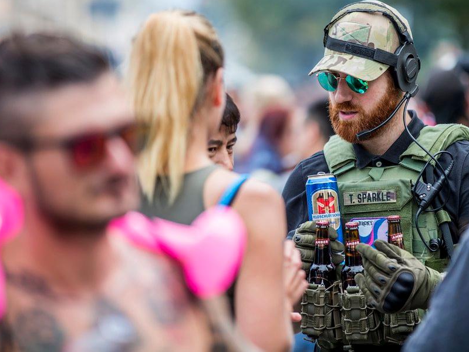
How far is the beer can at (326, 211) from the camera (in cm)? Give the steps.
Endpoints: (331, 173), (338, 241)
True size ~ 30.0 cm
Size in pixels = sqrt((338 - 331)**2 + (241 - 173)**2) = 68 px
Focal length ~ 1700 px
Depth = focal length * true size / size in pixels = 1700 * 30.0 / 68 = 750.0 cm
